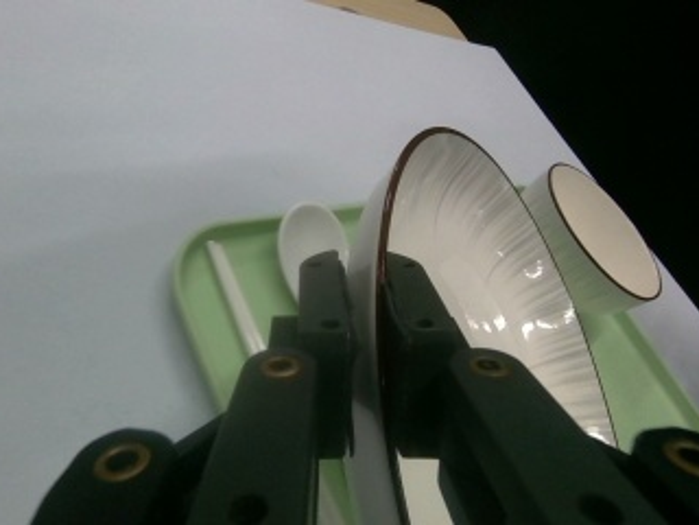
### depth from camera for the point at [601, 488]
roughly 5.0 centimeters

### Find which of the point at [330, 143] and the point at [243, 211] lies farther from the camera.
the point at [330, 143]

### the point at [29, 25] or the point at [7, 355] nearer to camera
the point at [7, 355]

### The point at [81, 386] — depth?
roughly 16.1 centimeters

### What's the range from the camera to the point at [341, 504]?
roughly 19.3 centimeters

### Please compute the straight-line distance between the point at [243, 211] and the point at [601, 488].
roughly 22.0 centimeters

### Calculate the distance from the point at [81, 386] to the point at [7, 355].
roughly 2.6 centimeters

